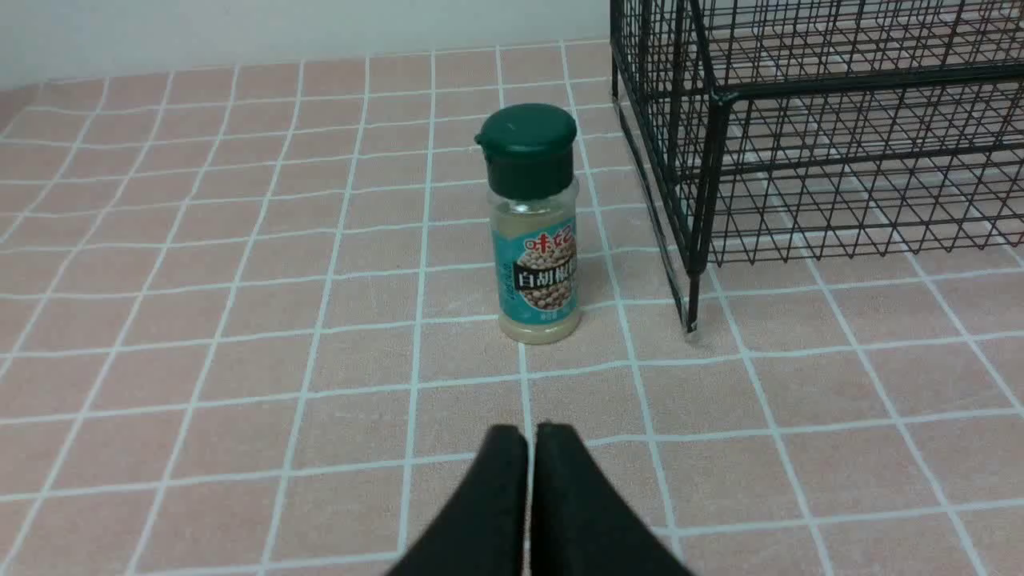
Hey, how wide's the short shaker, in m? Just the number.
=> 0.034
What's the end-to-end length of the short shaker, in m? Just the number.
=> 0.107
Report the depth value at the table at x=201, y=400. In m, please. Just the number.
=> 0.311
